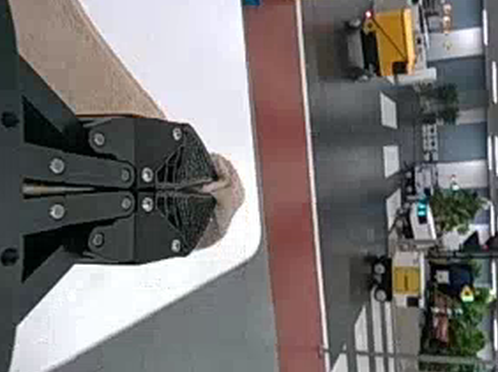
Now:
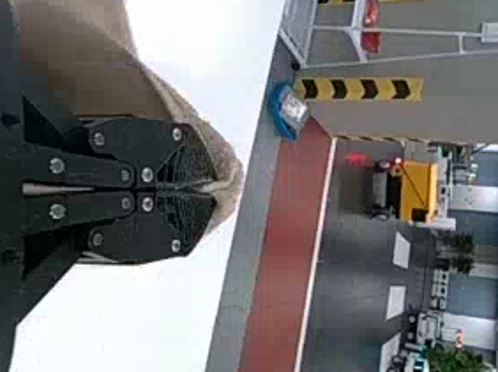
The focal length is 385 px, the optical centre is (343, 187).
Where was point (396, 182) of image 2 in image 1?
[371, 39]
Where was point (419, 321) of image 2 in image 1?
[415, 174]
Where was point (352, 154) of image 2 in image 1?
[319, 17]
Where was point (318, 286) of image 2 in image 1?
[317, 159]
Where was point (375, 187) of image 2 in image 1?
[351, 50]
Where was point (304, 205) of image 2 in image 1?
[285, 76]
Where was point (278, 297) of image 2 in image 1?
[283, 168]
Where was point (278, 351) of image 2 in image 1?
[295, 216]
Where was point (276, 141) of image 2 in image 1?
hidden
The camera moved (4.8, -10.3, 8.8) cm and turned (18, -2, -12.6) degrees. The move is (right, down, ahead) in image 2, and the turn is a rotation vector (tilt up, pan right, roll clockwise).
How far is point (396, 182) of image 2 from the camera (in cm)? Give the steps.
In image 1: (371, 39)
Lens distortion: small
With the camera's turn undone = (371, 39) rotated by (-18, 2, 12.6) degrees = (399, 176)
Shift in y = 176 - 182 = -6 px, too small to triangulate
Estimated depth: about 467.8 cm
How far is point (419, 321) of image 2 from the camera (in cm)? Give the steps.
In image 1: (415, 174)
Lens distortion: small
With the camera's turn undone = (415, 174) rotated by (-18, 2, 12.6) degrees = (420, 316)
Shift in y = 316 - 321 = -5 px, too small to triangulate
Estimated depth: about 868.1 cm
